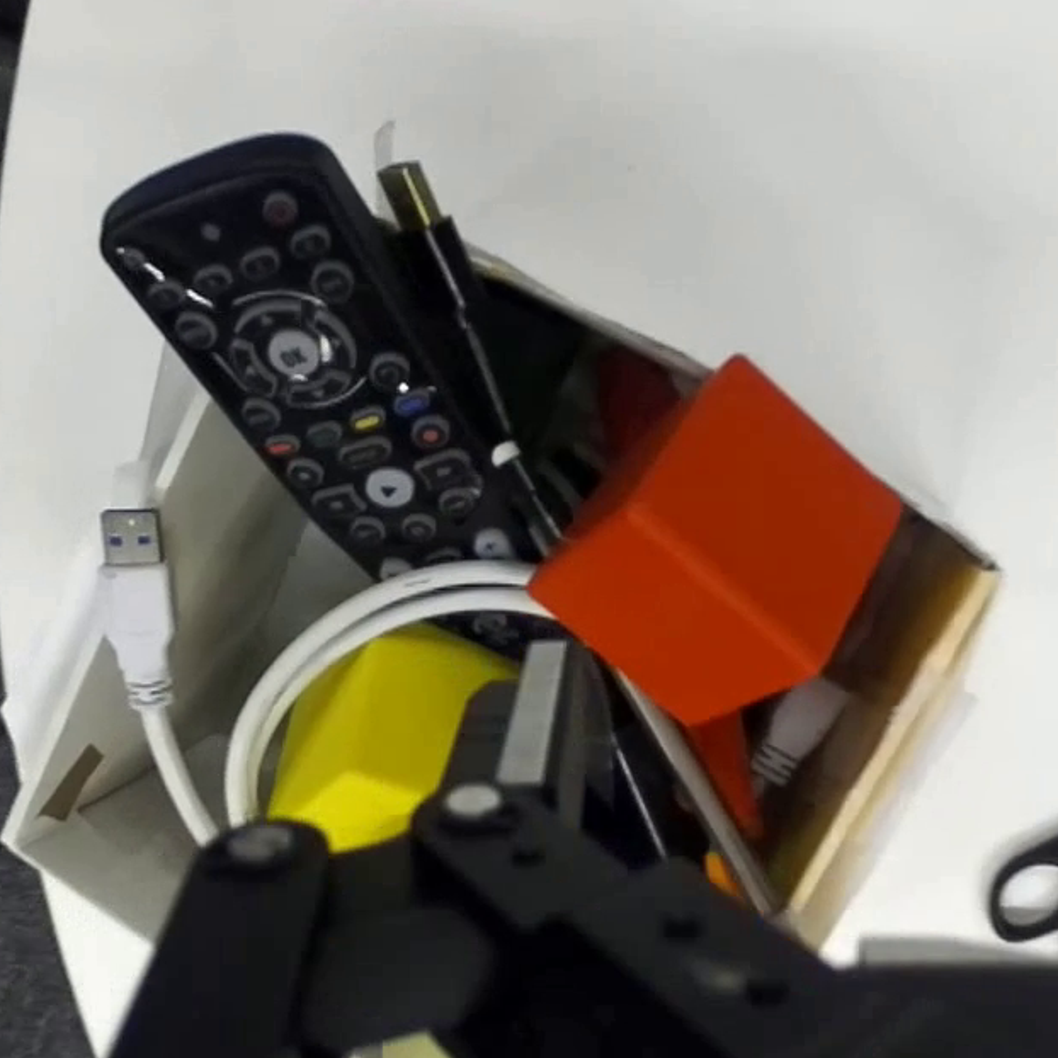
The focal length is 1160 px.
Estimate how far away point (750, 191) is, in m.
0.337
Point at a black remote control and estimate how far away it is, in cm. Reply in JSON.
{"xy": [254, 259], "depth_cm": 22.4}
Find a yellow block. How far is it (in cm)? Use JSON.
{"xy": [376, 718], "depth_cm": 27.1}
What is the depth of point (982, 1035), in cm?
7.7
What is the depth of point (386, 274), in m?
0.235
